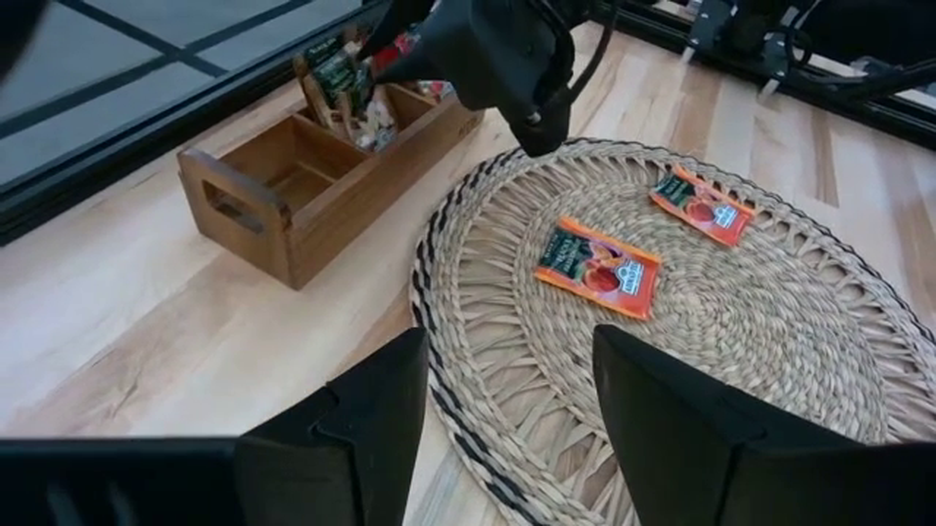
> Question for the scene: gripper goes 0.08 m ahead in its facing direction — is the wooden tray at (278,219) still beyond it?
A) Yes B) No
A
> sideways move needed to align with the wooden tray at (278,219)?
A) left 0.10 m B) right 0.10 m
A
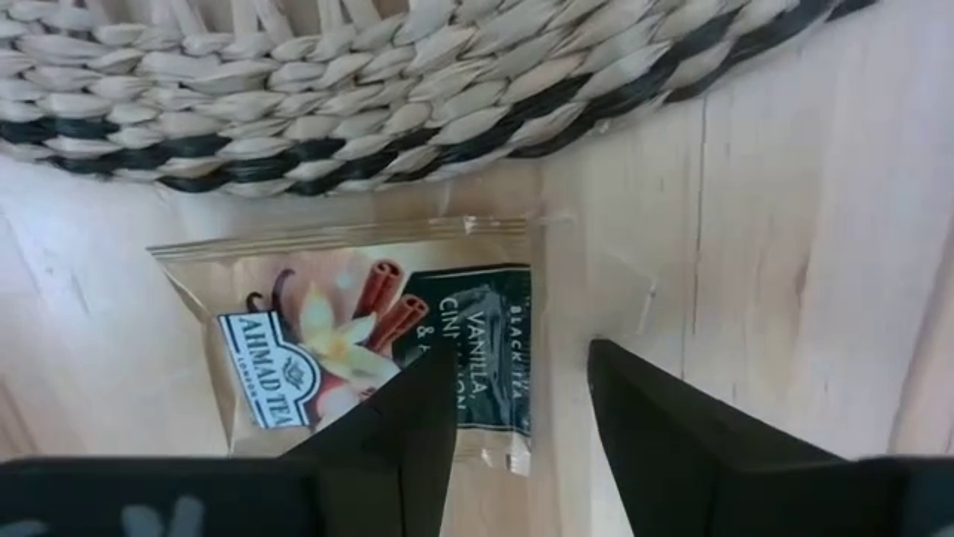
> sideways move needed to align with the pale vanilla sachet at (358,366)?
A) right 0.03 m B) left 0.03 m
B
